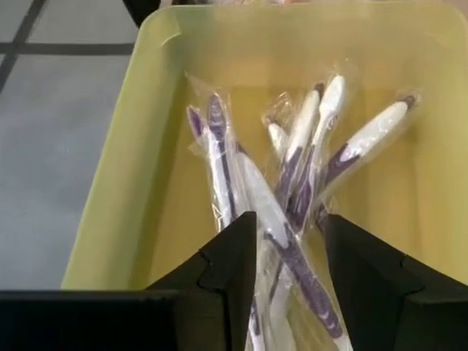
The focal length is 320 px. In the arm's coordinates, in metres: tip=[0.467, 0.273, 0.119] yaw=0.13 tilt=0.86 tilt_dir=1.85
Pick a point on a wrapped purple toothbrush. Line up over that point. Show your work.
Wrapped purple toothbrush: at (282, 229)
Spot straight below the gripper: (304, 270)
Gap right in the image ≈ -0.009 m
Gap up in the image ≈ 0.020 m
Image right, in the arm's axes = (cos(yaw), sin(yaw)) = (cos(0.13), sin(0.13)) = (0.992, 0.130)
Image up, in the arm's axes = (-sin(yaw), cos(yaw)) = (-0.130, 0.992)
Move = gap right × image right + gap up × image up = -0.009 × (0.992, 0.130) + 0.020 × (-0.130, 0.992) = (-0.012, 0.019) m
Goal = tip + move = (0.467, 0.273) + (-0.012, 0.019) = (0.455, 0.292) m
Distance to move = √((-0.012)² + 0.019²) = 0.022 m
Already lined up (within 0.02 m)? 0.022 ≥ 0.02, so no
